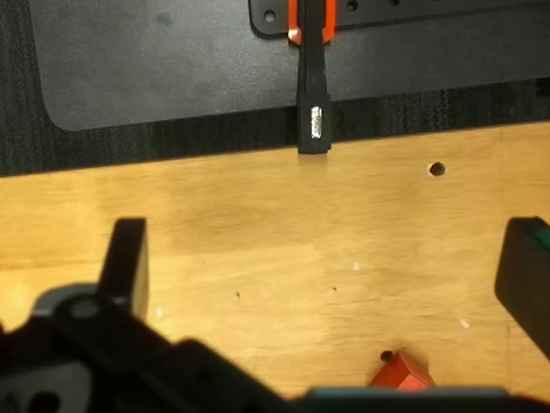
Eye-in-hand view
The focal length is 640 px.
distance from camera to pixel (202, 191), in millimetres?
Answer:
It's roughly 466mm from the lens.
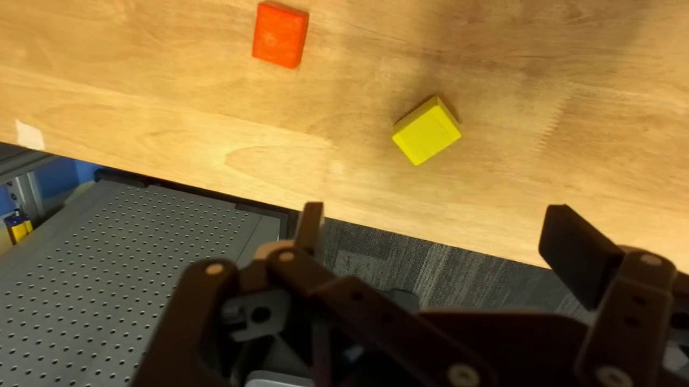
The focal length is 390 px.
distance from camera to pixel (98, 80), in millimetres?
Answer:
It's roughly 297mm from the lens.
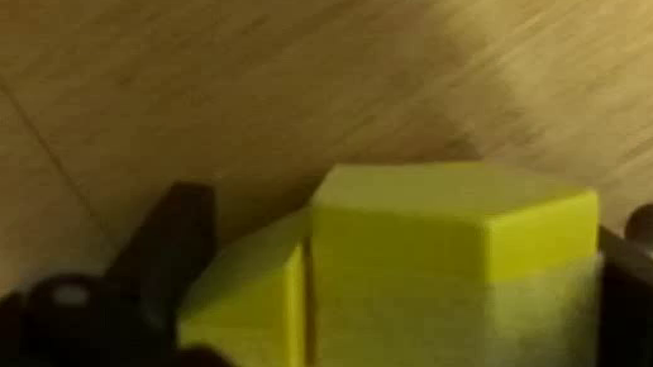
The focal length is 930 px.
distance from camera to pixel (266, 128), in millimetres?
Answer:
It's roughly 158mm from the lens.
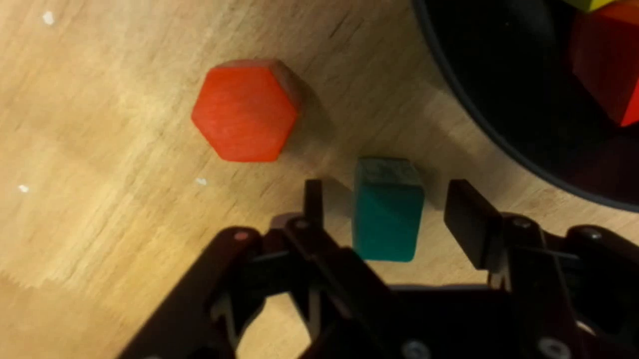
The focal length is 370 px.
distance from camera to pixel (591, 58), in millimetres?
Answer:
It's roughly 120mm from the lens.
